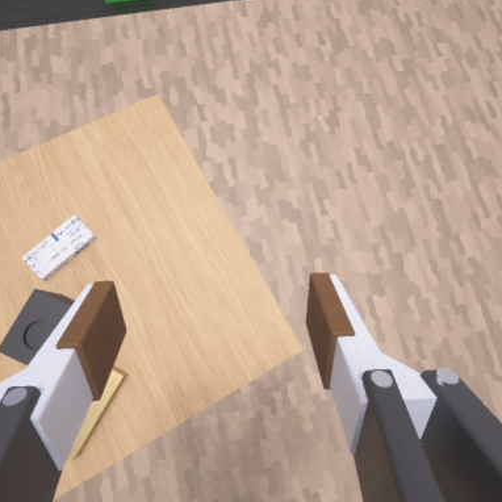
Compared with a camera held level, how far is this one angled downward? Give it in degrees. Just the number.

76

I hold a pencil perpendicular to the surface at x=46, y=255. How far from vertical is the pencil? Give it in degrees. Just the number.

0

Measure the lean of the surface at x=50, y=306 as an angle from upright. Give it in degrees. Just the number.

89

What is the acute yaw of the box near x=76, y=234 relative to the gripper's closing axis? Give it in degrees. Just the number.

43

